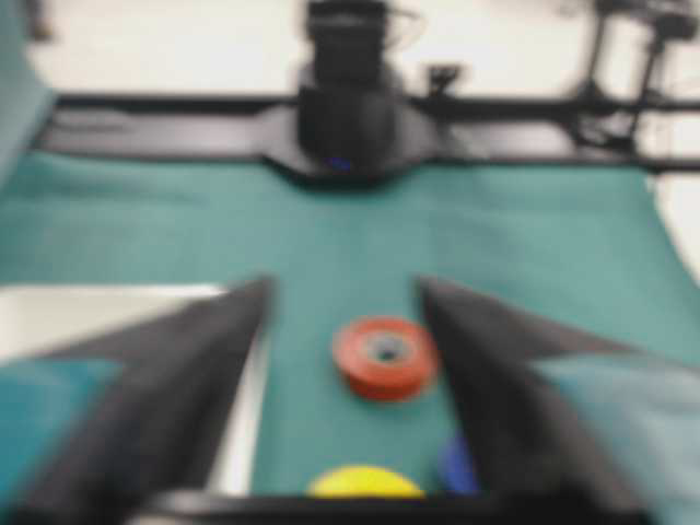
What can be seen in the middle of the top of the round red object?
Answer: There is a greyish, round hole with a dark center in the middle of its top.
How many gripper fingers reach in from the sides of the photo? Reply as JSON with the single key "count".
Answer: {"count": 2}
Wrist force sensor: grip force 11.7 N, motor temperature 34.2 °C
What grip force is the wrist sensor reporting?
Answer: The wrist sensor reports a grip force of 11.7 N.
Tell me the distance between the camera and the red roll located at (385, 373). [mm]
Answer: 505mm
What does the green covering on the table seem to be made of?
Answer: Fabric or cloth
